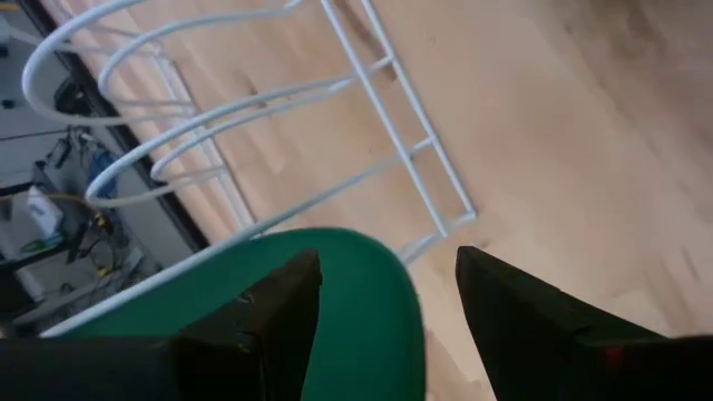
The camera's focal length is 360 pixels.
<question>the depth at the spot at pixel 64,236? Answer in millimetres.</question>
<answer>Roughly 2356 millimetres.</answer>
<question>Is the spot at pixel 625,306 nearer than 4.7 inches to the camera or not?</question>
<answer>No.</answer>
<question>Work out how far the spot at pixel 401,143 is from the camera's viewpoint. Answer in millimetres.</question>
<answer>That's 304 millimetres.</answer>
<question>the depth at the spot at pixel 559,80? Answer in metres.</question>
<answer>The spot at pixel 559,80 sits about 0.233 metres away.</answer>
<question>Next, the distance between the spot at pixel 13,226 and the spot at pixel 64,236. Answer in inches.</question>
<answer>roughly 17.9 inches</answer>
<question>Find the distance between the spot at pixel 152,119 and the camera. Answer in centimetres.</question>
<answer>I'd estimate 46.0 centimetres.</answer>
